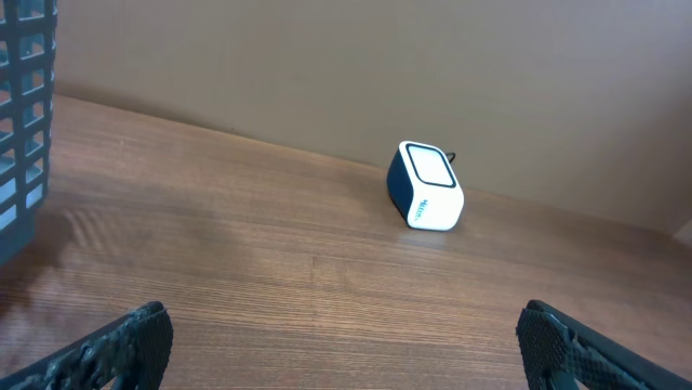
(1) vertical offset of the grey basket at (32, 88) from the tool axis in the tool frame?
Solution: For the arm to point straight at the grey basket at (32, 88), its up/down shift in the end effector's frame is 3.5 cm up.
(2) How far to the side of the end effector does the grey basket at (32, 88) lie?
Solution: For the fingers to line up with the grey basket, the hand should shift 20.3 cm to the left.
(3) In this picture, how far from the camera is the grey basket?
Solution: The depth of the grey basket is 22.6 cm.
